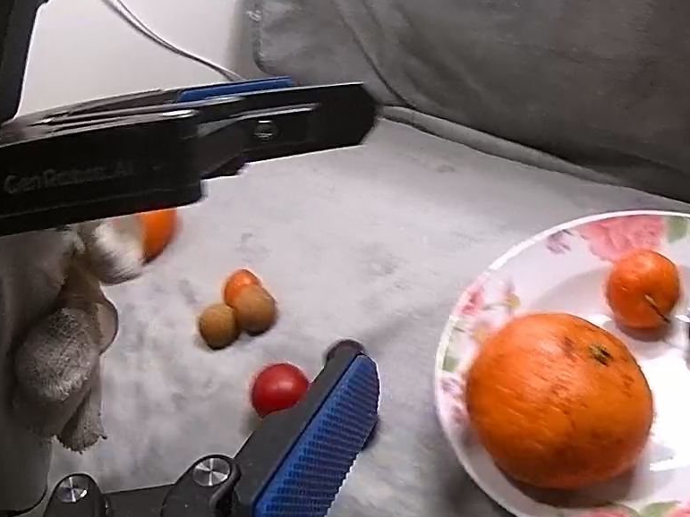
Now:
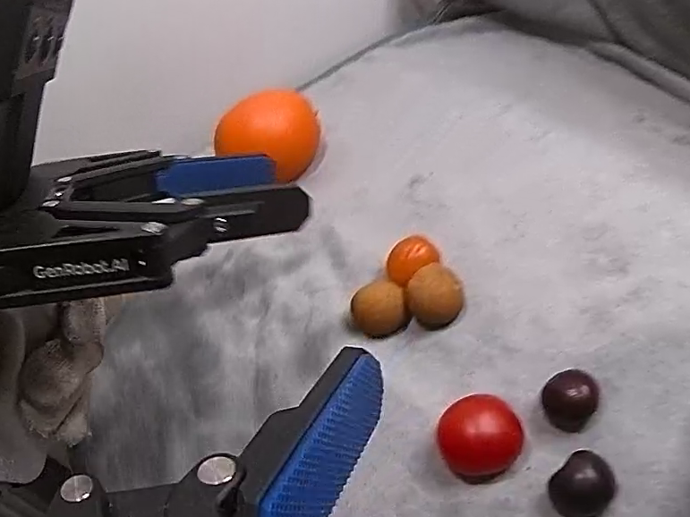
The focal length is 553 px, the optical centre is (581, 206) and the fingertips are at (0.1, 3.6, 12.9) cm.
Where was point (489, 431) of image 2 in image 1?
[281, 385]
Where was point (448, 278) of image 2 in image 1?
[263, 294]
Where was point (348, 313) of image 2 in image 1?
[197, 334]
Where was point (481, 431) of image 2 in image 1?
[278, 390]
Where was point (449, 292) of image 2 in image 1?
[264, 303]
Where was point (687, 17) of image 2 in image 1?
[441, 71]
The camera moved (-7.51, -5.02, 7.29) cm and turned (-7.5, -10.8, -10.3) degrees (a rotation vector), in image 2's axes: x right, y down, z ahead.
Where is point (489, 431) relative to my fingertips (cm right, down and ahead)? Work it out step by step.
Match in image 1: (281, 385)
Lens distortion: large, but it mostly cancels out here
With the camera's turn undone = (281, 385) rotated by (7.5, 10.8, 10.3) degrees = (393, 256)
Parallax in y = 256 - 431 = -175 px
Pixels from centre = 256 - 206 = 50 px
Depth = (focal length · move down - pixels from centre · move ahead) / parallax = (553 · (-5.02) - 50 · 7.29) / (-175) = (-2776.06 - 364.5) / (-175) = -3140.56 / (-175) = 17.9 cm
Right of the camera ≈ -3.2 cm
Down from the camera ≈ 7.8 cm
Offset = (right, down, depth) - fingertips = (-3.2, 7.8, 17.9) - (0.1, 3.6, 12.9) = (-3.3, 4.2, 5.0) cm
Would the fingertips close on that exact spot? no
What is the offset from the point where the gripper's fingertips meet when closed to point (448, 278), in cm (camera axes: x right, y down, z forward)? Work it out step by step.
Match in image 1: (263, 294)
Lens distortion: large, but it mostly cancels out here
With the camera's turn undone = (263, 294) rotated by (7.5, 10.8, 10.3) degrees = (387, 173)
Parallax in y = 173 - 278 = -105 px
Pixels from centre = 173 - 206 = -33 px
Depth = (focal length · move down - pixels from centre · move ahead) / parallax = (553 · (-5.02) - (-33) · 7.29) / (-105) = (-2776.06 - (-240.57)) / (-105) = -2535.49 / (-105) = 24.1 cm
Right of the camera ≈ -6.0 cm
Down from the camera ≈ 3.2 cm
Offset = (right, down, depth) - fingertips = (-6.0, 3.2, 24.1) - (0.1, 3.6, 12.9) = (-6.1, -0.4, 11.2) cm
Would the fingertips close on that exact spot? no
